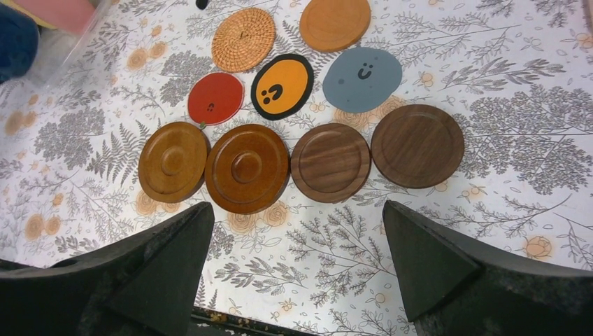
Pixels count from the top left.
> Which way should I slide the picture under the crop box to centre the pink cup, right or left?
a: left
b: right
b
> Laying a cloth over one half of the frame, left or right, which half leaves the pink cup uncovered?
a: left
b: right
b
